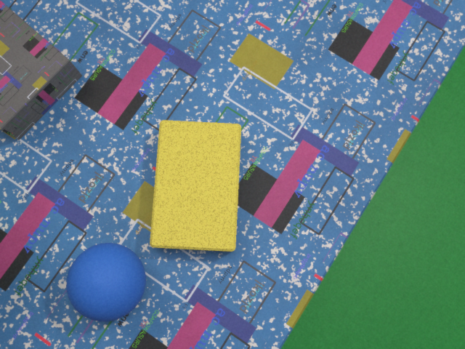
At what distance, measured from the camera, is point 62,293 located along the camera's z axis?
1.293ft

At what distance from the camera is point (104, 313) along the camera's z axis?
340 mm

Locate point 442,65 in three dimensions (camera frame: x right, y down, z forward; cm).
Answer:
(20.7, -10.8, 43.5)

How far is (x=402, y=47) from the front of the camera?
438 mm

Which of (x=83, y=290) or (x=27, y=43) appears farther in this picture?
(x=27, y=43)

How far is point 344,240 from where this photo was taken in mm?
404

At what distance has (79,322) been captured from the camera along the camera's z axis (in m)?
0.390

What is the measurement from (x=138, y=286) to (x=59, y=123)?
0.589 ft

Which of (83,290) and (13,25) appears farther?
(13,25)

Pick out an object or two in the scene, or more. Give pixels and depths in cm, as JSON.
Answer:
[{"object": "sponge", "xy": [196, 186], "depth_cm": 38.4}]

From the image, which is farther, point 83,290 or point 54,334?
point 54,334

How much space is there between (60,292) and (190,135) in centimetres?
18.2

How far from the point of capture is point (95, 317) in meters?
0.343

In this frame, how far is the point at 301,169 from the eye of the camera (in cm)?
41.5

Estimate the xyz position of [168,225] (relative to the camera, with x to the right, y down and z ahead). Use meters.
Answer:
(-0.055, 0.044, 0.378)

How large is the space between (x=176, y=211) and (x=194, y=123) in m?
0.080

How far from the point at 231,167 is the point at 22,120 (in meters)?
0.194

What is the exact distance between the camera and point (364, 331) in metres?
1.116
